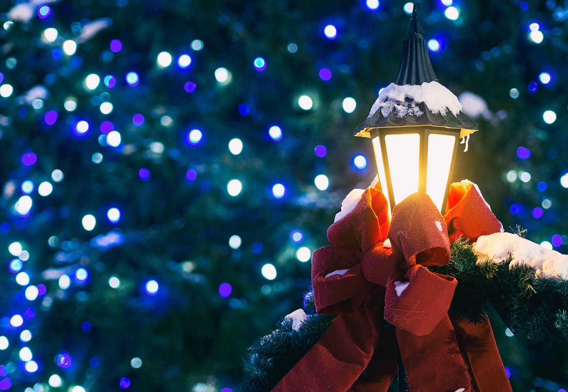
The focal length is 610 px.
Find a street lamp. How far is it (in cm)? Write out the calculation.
Location: (416, 127)
Edge pixels: (389, 217), (414, 3)
Size in the image = sqrt((414 - 389)**2 + (217 - 3)**2) = 215 px
True size ~ 37.0 cm
Distance from the camera = focal length * true size / size in the image = 610 * 37.0 / 215 = 105.0 cm
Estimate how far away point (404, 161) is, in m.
1.041
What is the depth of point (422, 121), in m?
1.012
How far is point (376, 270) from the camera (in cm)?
95.0
